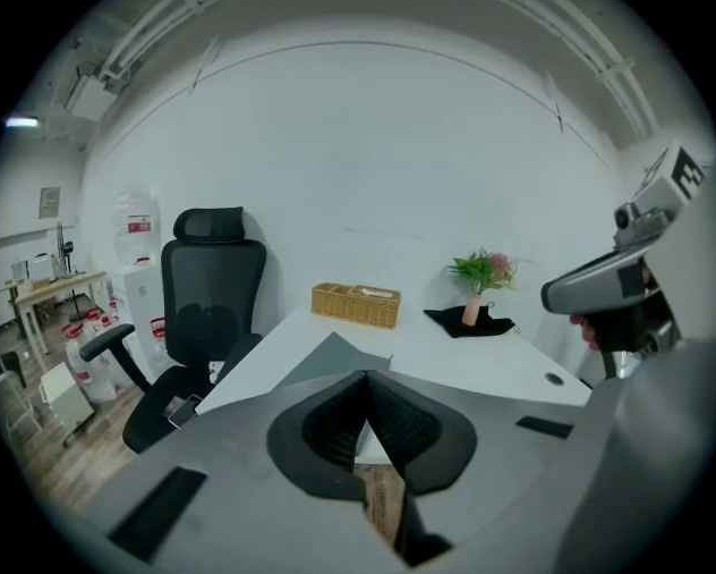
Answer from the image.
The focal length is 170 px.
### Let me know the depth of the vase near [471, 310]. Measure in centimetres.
Roughly 59.7cm.

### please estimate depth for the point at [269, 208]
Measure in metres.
Roughly 0.644m.

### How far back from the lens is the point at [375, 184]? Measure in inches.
Roughly 24.1in.

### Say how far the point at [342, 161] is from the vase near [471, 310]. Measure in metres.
Roughly 0.781m.

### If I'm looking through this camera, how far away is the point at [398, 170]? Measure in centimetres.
Roughly 59.3cm.

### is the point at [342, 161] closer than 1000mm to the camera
Yes.

